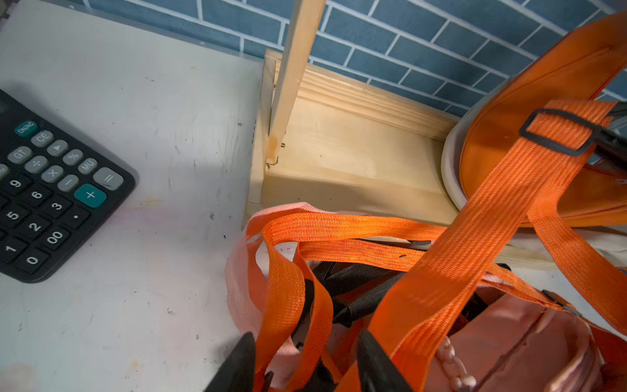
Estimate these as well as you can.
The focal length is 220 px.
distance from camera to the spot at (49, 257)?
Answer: About 18.5 cm.
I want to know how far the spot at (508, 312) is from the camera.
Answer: About 23.4 cm.
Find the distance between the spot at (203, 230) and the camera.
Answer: About 24.6 cm.
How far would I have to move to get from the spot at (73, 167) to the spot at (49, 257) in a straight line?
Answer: About 8.1 cm.
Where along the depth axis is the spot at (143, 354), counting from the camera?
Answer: About 19.3 cm.
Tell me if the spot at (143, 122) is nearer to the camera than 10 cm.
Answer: No.
